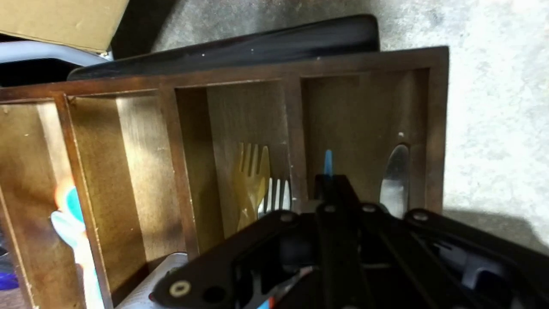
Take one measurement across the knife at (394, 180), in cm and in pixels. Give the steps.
Physical size ~ 1.5 cm
Edge pixels: (382, 180), (408, 181)
Size in the image = sqrt((408 - 382)**2 + (181 - 180)**2) = 26 px
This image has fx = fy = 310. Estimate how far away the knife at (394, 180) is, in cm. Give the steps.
Distance = focal length * physical size / size in the image = 310 * 1.5 / 26 = 17.9 cm
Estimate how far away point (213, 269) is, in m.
0.092
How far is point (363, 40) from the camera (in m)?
0.184
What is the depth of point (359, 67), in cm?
16.0
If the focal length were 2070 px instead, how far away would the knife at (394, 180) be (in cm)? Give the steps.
Distance = focal length * physical size / size in the image = 2070 * 1.5 / 26 = 119.4 cm
